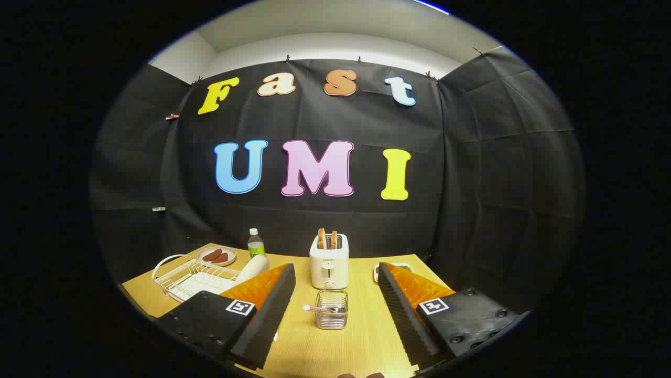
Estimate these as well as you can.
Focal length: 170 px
How far does the surface at x=445, y=100 lie from the point of view of this shot? A rough figure will do.

About 83 cm.

Is the separation between the surface at x=467, y=142 and the camera under 41 cm? Reply YES or NO.

NO.

Can you measure the surface at x=278, y=104 to the surface at x=467, y=142? A rough figure will do.

About 109 cm.

